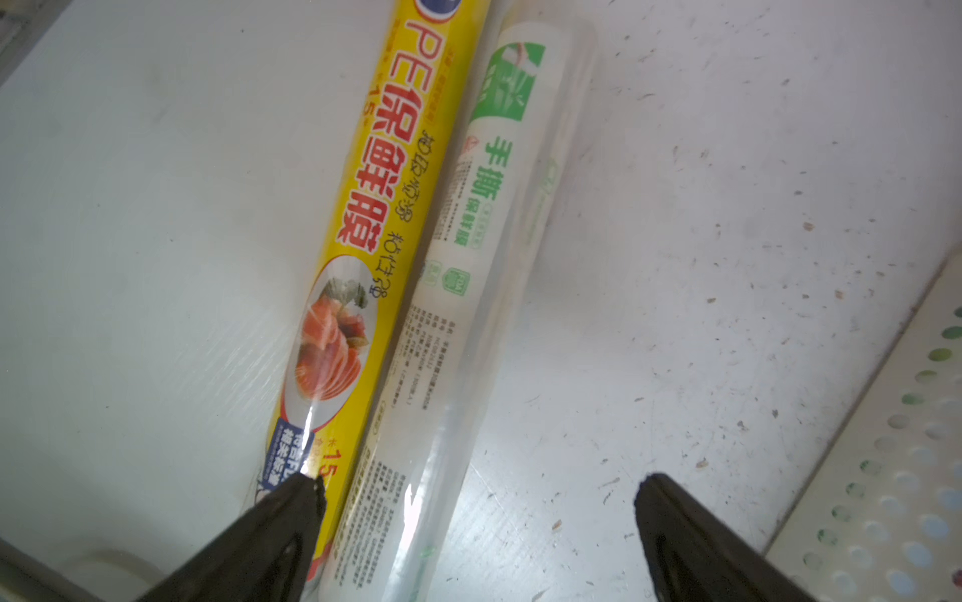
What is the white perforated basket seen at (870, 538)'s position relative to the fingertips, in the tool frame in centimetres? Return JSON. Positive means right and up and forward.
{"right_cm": 19.8, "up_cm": -9.0, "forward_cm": 3.8}
